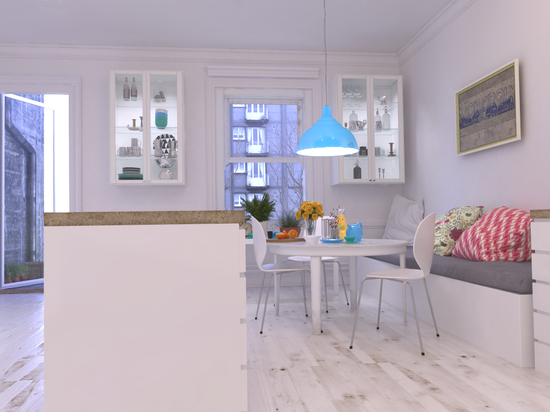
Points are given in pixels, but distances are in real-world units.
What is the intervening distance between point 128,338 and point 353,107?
15.2ft

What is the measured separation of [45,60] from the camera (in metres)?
5.68

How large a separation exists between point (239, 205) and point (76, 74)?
420 centimetres

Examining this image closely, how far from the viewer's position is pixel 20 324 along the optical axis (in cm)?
382

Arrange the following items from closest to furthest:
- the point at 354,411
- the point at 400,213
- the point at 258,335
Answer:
the point at 354,411 → the point at 258,335 → the point at 400,213

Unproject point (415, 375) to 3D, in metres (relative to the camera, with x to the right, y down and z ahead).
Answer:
(0.72, 0.87, 2.45)

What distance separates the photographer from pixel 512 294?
2.62 metres

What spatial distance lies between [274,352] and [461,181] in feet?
9.01

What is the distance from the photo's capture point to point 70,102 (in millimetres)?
5741

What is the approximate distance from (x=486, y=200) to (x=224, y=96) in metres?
3.34

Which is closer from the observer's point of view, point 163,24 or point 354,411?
point 354,411

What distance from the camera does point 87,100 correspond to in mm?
5716

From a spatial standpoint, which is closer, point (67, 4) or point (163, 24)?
point (67, 4)

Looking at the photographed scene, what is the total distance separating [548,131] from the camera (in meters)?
3.40

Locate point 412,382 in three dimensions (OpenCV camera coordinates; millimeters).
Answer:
(675, 867, 2334)

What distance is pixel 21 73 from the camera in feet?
18.5

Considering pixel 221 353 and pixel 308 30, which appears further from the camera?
pixel 308 30

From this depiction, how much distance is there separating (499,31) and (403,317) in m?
2.51

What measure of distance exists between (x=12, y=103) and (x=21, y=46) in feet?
2.52

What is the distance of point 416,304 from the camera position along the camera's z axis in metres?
3.90

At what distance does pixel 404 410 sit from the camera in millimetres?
2002

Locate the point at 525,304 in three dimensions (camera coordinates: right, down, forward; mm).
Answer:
(1344, 530, 2560)

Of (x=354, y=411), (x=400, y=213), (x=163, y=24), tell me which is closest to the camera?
(x=354, y=411)
